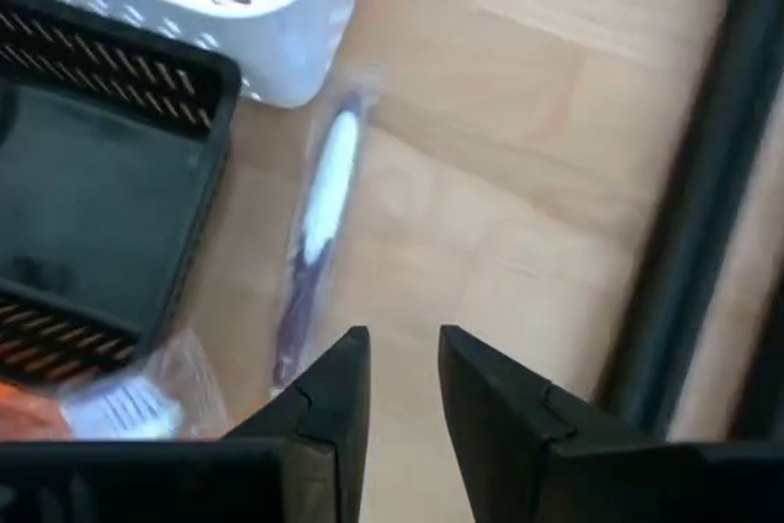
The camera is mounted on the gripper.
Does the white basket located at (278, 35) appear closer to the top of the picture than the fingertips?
yes
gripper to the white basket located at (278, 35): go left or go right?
left
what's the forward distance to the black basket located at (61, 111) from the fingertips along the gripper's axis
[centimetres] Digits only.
9.8
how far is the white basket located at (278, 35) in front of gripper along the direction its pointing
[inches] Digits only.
1.0
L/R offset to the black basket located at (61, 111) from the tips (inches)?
5.0 to the left
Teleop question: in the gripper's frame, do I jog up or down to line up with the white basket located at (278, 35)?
up
